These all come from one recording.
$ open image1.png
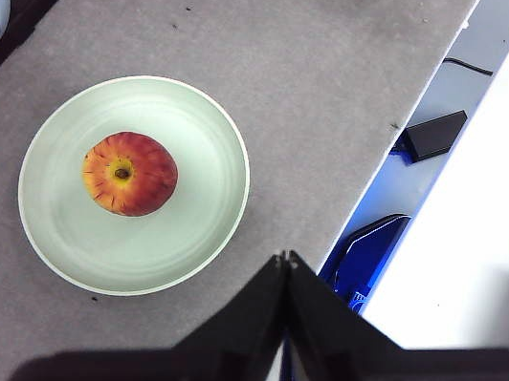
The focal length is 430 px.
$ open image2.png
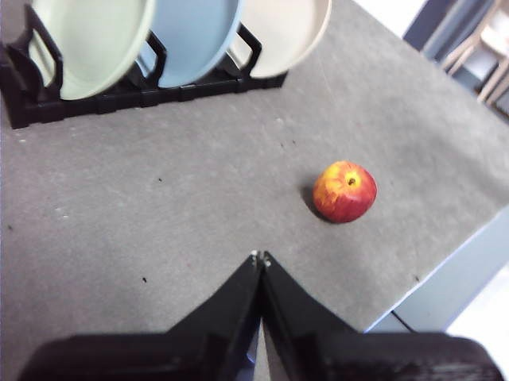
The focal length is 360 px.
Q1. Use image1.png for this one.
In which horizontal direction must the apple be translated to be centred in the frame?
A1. Right.

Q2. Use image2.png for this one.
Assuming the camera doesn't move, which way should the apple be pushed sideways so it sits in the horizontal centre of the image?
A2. Left.

